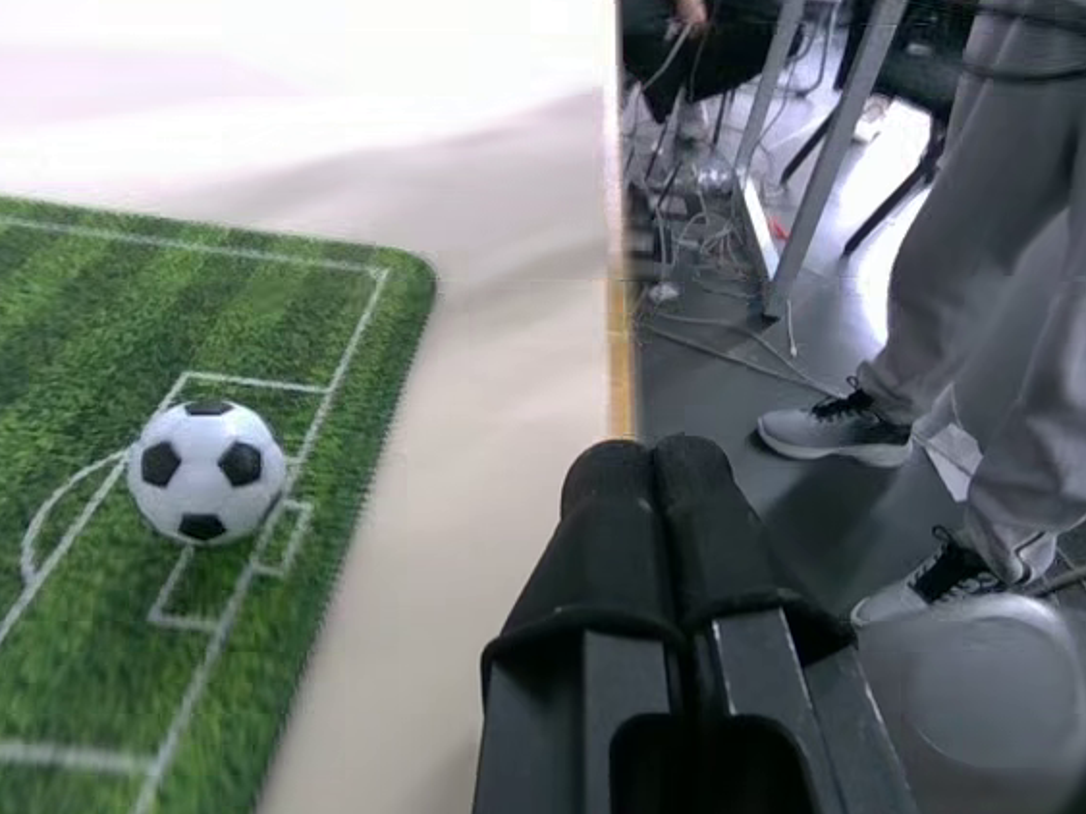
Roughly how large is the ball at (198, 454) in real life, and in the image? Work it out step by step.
Physical size ≈ 2.4 cm
Edges: (174, 406), (239, 537)
Size in the image = sqrt((239 - 174)^2 + (537 - 406)^2) = 146 px
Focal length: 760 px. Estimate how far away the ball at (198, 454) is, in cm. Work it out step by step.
Distance = focal length * physical size / size in the image = 760 * 2.4 / 146 = 12.5 cm
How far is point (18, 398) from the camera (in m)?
0.151
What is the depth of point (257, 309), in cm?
18.2
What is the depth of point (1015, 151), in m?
0.825
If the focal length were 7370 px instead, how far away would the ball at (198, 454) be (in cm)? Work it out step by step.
Distance = focal length * physical size / size in the image = 7370 * 2.4 / 146 = 121.2 cm
